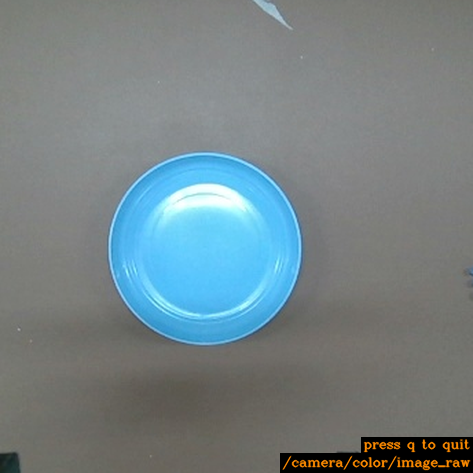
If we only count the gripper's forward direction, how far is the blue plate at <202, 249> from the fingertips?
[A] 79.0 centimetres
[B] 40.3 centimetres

B

